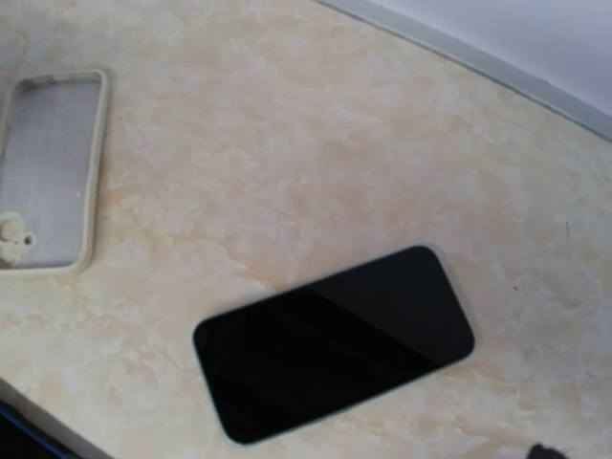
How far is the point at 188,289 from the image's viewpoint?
0.901 ft

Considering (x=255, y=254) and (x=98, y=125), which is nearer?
(x=255, y=254)

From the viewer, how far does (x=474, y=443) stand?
24.5 centimetres

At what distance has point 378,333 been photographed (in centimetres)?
25.9

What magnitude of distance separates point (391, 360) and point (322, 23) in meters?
0.252

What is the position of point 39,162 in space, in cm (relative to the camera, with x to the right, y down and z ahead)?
(-17.6, -4.6, 30.3)

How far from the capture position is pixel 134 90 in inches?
12.93

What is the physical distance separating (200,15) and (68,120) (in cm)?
13.0

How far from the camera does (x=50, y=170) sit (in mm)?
300

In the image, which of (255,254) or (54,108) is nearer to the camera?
(255,254)

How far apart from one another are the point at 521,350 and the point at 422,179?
4.78 inches

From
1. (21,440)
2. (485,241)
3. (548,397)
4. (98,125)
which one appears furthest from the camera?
(98,125)

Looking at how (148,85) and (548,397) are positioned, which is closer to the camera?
(548,397)

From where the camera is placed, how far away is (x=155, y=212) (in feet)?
0.960

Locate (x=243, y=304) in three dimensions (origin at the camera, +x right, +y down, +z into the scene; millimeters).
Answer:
(-33, 42, 272)

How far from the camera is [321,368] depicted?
0.251m

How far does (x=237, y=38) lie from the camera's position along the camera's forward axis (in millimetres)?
348

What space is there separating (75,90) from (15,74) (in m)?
0.060

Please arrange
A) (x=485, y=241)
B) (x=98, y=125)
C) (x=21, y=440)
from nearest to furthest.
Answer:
(x=21, y=440) → (x=485, y=241) → (x=98, y=125)

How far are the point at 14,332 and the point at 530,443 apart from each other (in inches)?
11.95

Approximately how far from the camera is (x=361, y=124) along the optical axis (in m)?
0.321

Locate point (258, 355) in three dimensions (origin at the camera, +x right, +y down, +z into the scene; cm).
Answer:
(-2.2, 6.6, 25.2)

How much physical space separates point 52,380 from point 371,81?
11.09 inches
